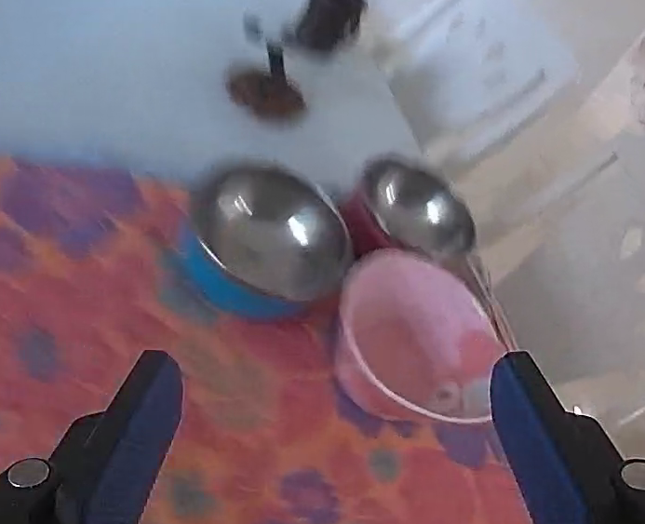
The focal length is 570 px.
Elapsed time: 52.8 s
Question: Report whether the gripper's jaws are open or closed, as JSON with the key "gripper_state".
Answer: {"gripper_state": "open"}

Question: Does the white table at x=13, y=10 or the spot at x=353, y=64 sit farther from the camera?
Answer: The spot at x=353, y=64

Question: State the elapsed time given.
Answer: The elapsed time is 52.8 s.

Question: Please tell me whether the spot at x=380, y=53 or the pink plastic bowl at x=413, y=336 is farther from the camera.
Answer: The spot at x=380, y=53

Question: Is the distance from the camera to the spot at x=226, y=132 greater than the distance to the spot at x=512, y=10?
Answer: No

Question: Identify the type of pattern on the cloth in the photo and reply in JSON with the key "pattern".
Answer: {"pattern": "floral"}

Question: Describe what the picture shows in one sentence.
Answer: A gripper's two jaws are held over a colourful flowered cloth with a pink bowl and two metal-lined bowls, one blue outside and one red outside, beside a plain pale surface.

